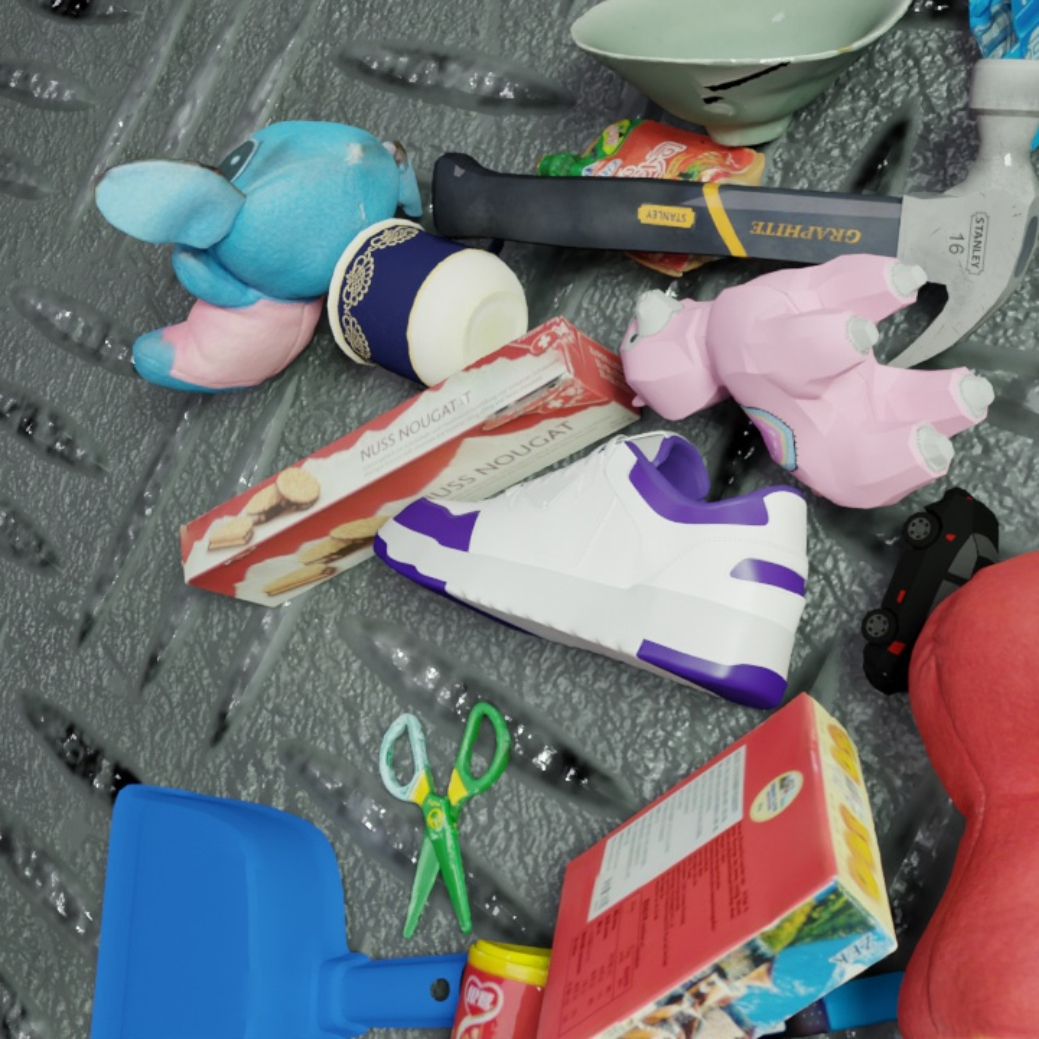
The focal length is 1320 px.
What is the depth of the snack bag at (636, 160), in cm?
72.4
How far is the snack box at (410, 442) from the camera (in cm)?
72.7
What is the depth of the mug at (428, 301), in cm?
74.2
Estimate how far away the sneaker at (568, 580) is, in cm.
64.2
